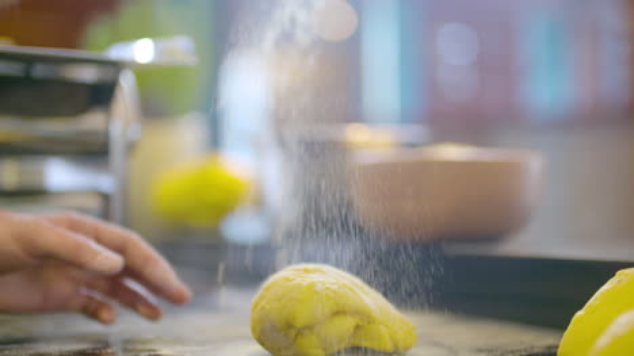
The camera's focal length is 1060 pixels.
Q: How far is the blurred brown bowl at pixel <446, 191> from where the picture was taken? Measure in m. Number only.
A: 1.21
Q: How long is the blurred brown bowl at pixel <446, 191> physically? Measure in m. Number only.
A: 0.21
